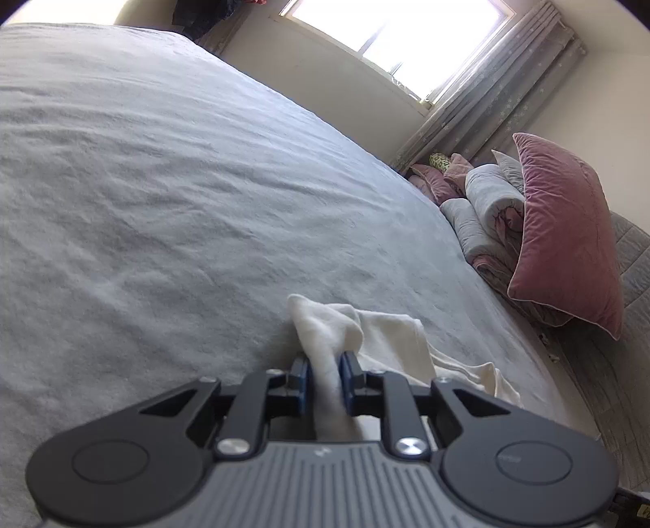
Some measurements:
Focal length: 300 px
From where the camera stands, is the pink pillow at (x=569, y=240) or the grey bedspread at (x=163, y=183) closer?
grey bedspread
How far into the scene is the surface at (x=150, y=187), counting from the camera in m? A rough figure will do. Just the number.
0.19
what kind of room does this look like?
a bedroom
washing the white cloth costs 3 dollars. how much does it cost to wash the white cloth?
it costs 3 dollars.
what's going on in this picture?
a black two-fingered gripper is at a white cloth on a grey-covered bed, with pillows and rolled bedding off to the right and a bright window behind.
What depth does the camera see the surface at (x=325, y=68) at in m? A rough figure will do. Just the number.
1.79
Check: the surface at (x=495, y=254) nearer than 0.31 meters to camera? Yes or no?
No.
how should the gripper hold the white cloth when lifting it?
pinch a raised fold gently
